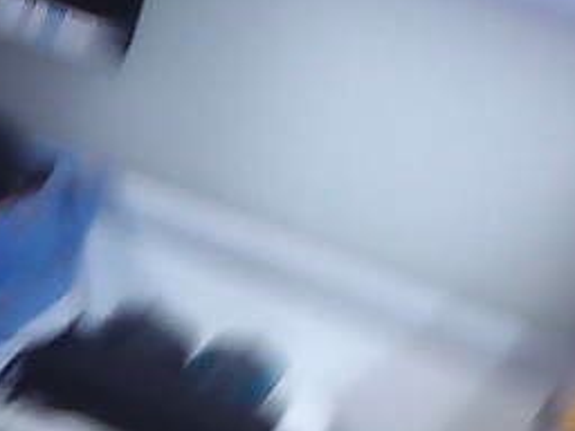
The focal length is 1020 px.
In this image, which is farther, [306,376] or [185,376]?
[306,376]

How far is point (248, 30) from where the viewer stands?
0.749m

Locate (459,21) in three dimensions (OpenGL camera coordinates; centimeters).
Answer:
(12.2, 13.8, -72.7)

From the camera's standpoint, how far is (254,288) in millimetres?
778

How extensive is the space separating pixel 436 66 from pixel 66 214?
0.932 feet

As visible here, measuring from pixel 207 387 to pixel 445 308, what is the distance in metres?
0.207

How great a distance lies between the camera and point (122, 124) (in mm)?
779

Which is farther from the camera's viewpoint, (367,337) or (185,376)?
(367,337)

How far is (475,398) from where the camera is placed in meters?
0.759

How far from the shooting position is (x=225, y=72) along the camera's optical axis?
758mm

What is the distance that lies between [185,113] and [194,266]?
0.117m

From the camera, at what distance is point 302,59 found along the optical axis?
2.455 feet

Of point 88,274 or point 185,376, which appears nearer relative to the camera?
point 185,376

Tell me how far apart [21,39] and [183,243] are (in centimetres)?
19.8

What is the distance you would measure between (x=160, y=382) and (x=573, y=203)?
0.326m

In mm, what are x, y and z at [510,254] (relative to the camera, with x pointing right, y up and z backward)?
(166, -29, -760)

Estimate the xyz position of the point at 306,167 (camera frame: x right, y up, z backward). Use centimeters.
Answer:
(1.4, 3.6, -76.7)

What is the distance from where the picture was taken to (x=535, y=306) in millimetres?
767

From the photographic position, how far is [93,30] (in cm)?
66.3

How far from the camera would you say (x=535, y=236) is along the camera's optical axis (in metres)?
0.755

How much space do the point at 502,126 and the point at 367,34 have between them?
11.8 centimetres
